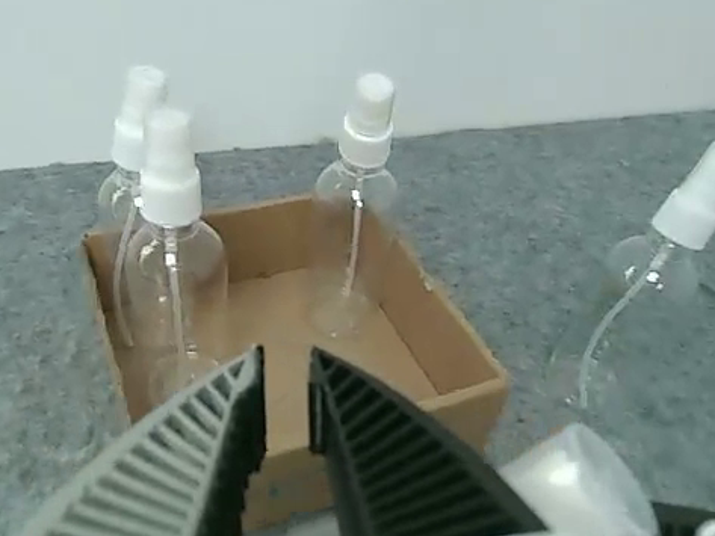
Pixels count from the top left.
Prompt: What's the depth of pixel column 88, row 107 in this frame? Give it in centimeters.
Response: About 56.9 centimeters

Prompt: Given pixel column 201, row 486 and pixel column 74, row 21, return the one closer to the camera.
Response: Pixel column 201, row 486

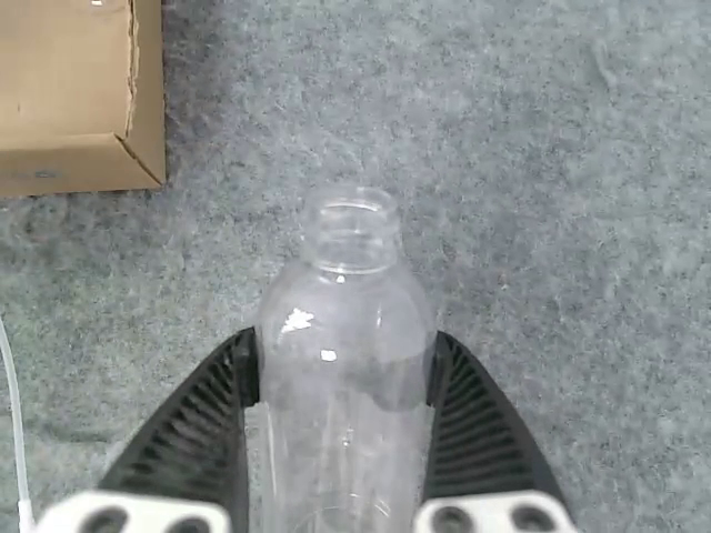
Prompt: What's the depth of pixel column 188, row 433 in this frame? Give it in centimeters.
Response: About 9.4 centimeters

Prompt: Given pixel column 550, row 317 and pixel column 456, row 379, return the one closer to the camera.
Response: Pixel column 456, row 379

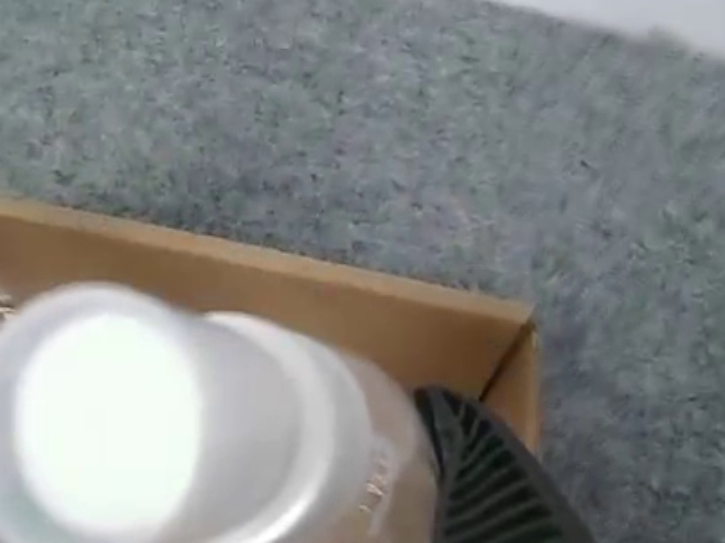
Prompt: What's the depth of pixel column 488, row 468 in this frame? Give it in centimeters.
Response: About 11.3 centimeters

